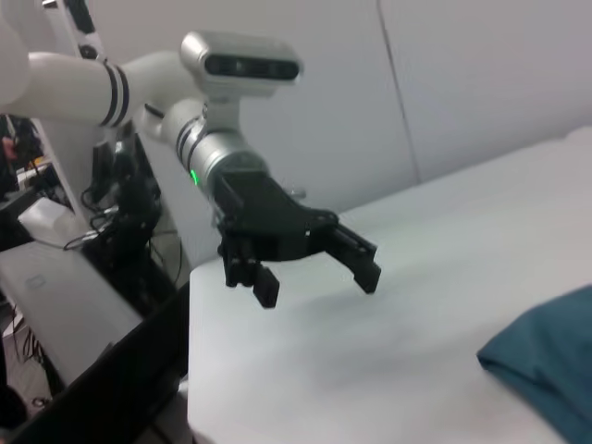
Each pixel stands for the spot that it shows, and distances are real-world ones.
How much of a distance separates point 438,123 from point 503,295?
503 millimetres

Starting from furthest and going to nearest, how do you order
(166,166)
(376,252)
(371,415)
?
(166,166) → (376,252) → (371,415)

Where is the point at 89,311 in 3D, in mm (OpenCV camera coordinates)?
(-835, 340, 2226)

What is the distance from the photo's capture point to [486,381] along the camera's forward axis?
1.299 feet

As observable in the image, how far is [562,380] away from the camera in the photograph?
1.108 ft

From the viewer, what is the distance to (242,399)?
47.1cm

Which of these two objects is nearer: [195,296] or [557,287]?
[557,287]

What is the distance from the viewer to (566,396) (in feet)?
1.083

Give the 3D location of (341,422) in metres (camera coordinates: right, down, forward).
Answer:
(0.029, 0.142, 0.404)

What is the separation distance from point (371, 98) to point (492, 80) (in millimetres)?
205

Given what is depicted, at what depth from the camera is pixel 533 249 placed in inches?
21.91

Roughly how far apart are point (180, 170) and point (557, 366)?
64.2 cm

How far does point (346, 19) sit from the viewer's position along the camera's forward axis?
87.4 cm

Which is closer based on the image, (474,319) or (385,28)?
(474,319)

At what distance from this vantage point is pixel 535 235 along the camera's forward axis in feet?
1.914

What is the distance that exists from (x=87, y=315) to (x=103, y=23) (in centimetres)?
167.2

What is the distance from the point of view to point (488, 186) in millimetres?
769

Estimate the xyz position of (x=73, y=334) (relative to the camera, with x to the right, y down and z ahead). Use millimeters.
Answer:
(-899, 433, 2234)

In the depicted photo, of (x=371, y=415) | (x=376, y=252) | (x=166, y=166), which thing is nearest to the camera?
(x=371, y=415)

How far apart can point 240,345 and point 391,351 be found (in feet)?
0.554

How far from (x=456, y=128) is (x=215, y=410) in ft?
2.165

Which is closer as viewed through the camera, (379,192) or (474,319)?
(474,319)

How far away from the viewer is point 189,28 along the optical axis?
815mm
